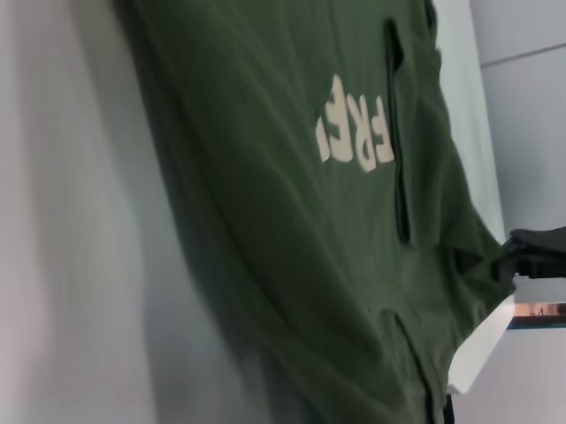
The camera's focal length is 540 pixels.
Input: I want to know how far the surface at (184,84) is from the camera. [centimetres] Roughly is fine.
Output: 17 cm
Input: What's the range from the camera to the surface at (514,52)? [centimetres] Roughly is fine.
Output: 83 cm
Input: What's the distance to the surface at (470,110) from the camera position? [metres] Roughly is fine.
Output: 0.69 m
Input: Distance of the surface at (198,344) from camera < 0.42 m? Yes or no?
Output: Yes
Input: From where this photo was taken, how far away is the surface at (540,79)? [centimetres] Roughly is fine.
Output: 82 cm
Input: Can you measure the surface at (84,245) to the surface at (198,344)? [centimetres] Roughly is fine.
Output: 6 cm
